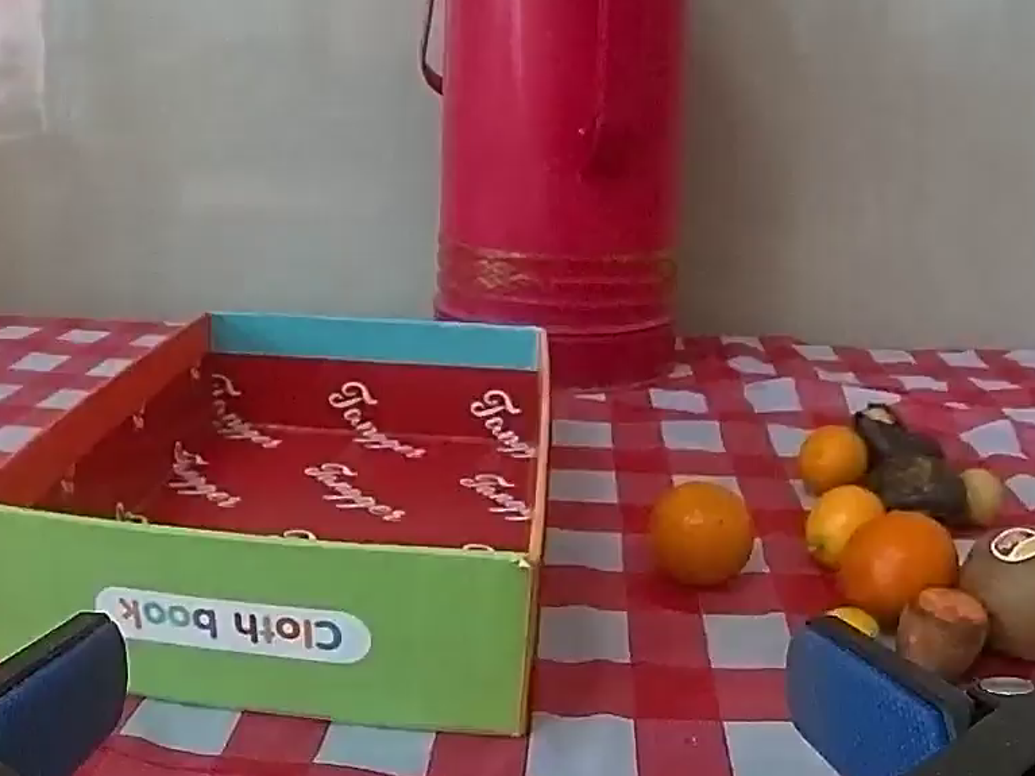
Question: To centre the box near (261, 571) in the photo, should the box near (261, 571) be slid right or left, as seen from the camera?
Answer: Right.

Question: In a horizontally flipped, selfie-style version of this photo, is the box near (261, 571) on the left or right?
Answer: Right.

